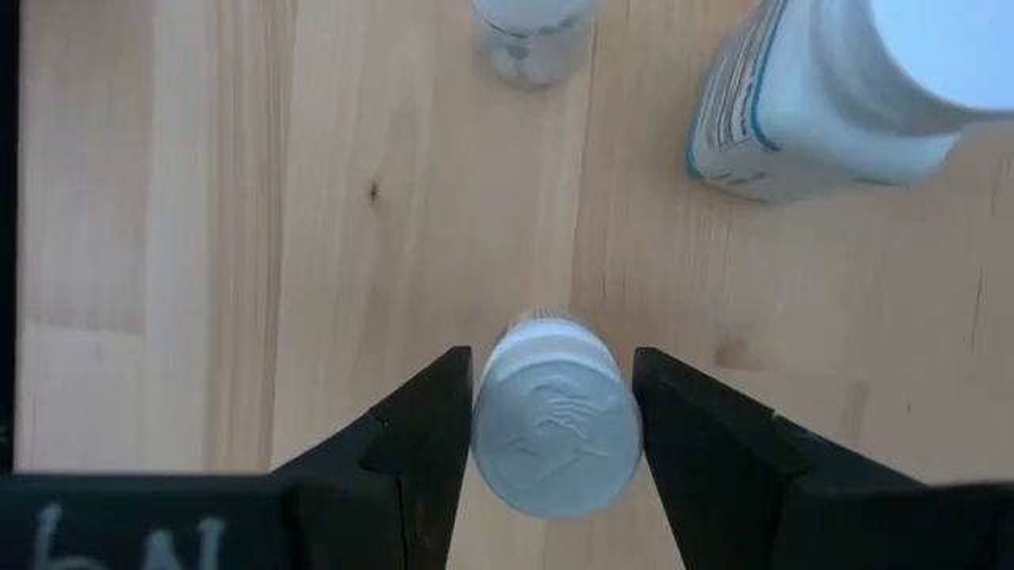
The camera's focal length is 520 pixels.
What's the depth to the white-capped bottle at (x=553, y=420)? 9 cm
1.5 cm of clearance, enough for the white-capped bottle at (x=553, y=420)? no
